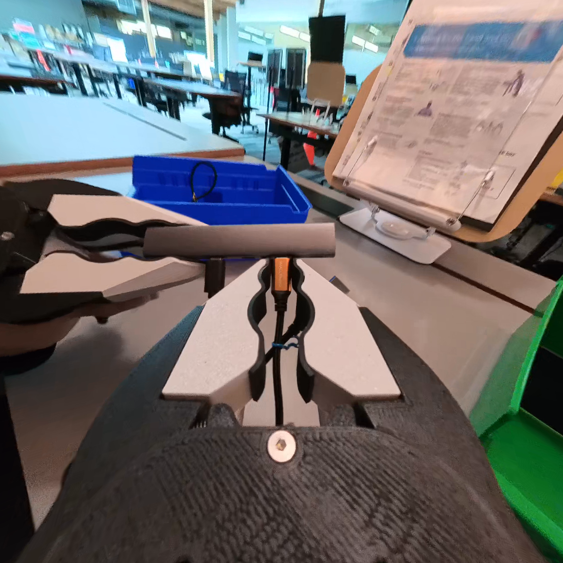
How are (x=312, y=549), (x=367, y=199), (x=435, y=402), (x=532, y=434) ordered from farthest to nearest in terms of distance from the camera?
1. (x=367, y=199)
2. (x=532, y=434)
3. (x=435, y=402)
4. (x=312, y=549)

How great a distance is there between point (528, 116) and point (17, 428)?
26.90 inches

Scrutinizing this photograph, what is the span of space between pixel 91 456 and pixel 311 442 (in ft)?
0.157

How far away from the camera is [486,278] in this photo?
1.502 feet

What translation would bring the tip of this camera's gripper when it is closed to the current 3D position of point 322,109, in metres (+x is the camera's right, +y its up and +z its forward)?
(0.543, 2.270, 2.984)

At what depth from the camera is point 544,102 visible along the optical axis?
0.330 m

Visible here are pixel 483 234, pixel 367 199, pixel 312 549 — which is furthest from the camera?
pixel 367 199

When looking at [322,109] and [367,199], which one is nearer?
[367,199]

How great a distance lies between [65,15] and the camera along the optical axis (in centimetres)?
428.5

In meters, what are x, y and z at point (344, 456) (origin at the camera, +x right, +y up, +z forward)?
(0.013, -0.036, 0.048)

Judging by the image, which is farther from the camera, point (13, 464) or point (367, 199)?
point (367, 199)

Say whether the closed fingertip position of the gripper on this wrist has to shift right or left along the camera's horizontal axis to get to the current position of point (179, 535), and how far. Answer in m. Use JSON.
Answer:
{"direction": "left", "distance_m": 0.017}

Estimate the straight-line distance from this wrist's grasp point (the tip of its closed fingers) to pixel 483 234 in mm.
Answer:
387

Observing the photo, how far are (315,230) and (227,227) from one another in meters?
0.056

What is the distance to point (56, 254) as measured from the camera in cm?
13.9

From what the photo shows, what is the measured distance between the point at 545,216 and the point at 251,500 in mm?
1824

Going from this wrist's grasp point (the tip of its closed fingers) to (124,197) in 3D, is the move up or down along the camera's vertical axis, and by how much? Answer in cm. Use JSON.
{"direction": "up", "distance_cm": 4.2}

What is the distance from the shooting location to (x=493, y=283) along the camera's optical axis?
447mm

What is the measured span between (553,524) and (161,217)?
0.311 m

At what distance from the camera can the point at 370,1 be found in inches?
191.03

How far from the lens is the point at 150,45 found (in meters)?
4.923

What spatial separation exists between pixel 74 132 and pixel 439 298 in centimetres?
114.8

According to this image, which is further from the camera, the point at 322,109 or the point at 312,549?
the point at 322,109

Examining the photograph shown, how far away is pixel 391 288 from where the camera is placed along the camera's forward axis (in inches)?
15.48

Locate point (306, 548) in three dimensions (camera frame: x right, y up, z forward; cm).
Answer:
(0.4, -4.2, 3.8)

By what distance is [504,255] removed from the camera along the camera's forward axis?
2055mm

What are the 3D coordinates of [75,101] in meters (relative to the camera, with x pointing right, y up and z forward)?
(-1.062, 0.927, 1.219)
